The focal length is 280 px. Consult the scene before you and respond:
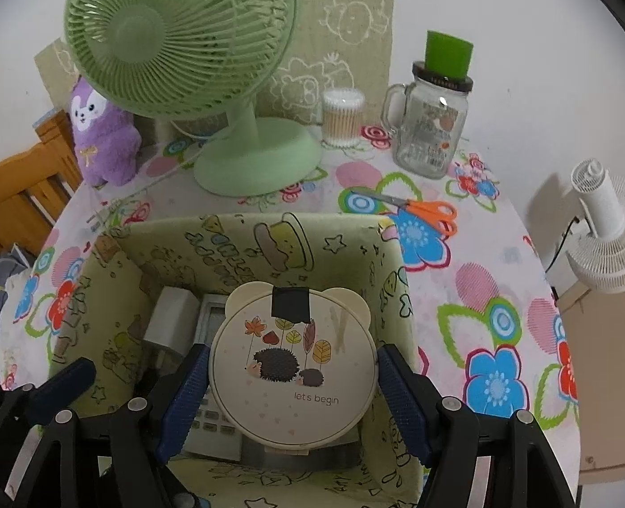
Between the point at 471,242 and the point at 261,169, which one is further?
the point at 261,169

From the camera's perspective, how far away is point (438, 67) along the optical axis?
8.60 inches

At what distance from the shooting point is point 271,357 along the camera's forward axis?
0.108m

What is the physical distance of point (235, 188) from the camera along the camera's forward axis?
30.6 centimetres

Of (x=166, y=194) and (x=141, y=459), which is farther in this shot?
(x=166, y=194)

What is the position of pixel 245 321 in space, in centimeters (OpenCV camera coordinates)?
(-3.0, 3.0, 11.7)

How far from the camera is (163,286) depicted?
0.198m

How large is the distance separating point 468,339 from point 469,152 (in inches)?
12.63

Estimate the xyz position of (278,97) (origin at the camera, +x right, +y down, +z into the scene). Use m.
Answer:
(-0.049, -0.245, 0.375)

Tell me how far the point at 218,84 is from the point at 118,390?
241 mm

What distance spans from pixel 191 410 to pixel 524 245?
0.366 meters

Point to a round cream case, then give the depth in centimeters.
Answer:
(293, 364), 10.7 centimeters

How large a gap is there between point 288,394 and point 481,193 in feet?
1.151

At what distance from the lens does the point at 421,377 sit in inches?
3.35

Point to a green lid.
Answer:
(449, 55)

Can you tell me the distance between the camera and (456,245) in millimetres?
262

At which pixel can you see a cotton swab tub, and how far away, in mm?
(341, 117), 326 mm

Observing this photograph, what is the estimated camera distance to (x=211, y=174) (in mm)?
318

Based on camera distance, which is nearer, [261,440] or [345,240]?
[261,440]

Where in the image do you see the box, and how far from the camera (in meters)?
(390,293), 0.130 meters

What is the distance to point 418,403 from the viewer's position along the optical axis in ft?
0.234
